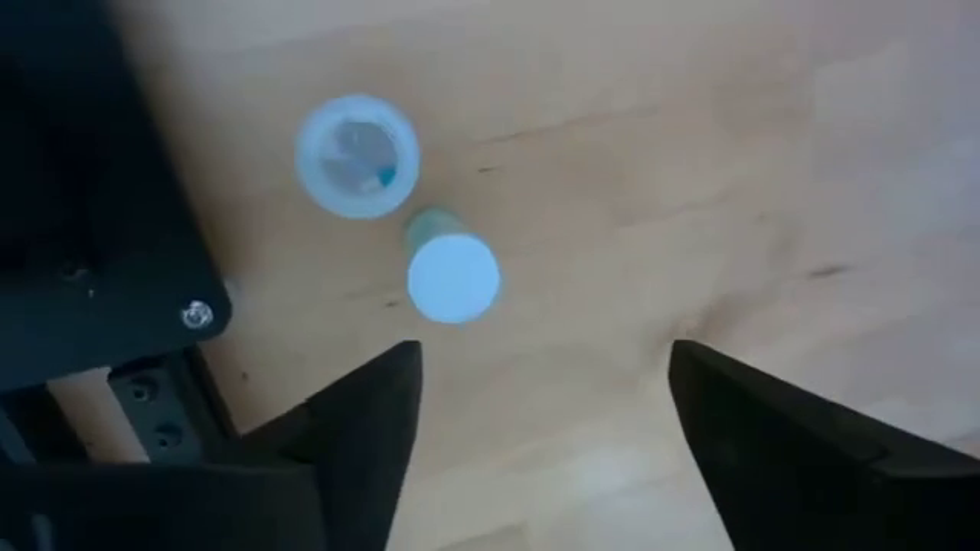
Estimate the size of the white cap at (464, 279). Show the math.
Actual size ≈ 2.6 cm
Endpoints: (408, 279), (499, 279)
Size in the image = 499 - 408 = 91 px
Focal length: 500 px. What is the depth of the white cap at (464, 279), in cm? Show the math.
Distance from the camera = focal length * actual size / size in the image = 500 * 2.6 / 91 = 14.3 cm
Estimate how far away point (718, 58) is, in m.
0.201
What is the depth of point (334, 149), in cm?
12.4
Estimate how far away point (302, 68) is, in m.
0.171
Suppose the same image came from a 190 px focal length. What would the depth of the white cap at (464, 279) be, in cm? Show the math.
Distance from the camera = focal length * actual size / size in the image = 190 * 2.6 / 91 = 5.4 cm
